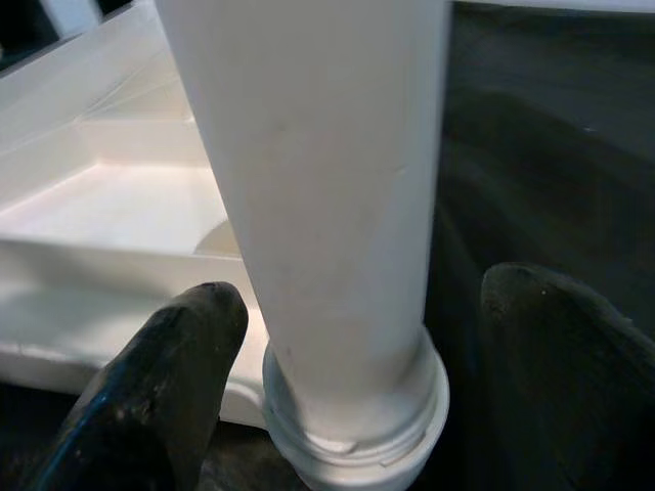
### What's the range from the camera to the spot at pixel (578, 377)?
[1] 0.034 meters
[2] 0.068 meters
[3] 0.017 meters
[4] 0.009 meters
2

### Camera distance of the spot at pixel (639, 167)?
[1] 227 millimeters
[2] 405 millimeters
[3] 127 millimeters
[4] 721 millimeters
1

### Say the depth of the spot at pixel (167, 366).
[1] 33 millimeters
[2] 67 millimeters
2

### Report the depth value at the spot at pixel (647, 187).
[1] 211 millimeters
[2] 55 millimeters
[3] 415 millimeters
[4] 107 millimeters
1

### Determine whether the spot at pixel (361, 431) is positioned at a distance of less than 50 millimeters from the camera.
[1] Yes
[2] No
2

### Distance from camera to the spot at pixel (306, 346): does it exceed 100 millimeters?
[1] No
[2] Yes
1

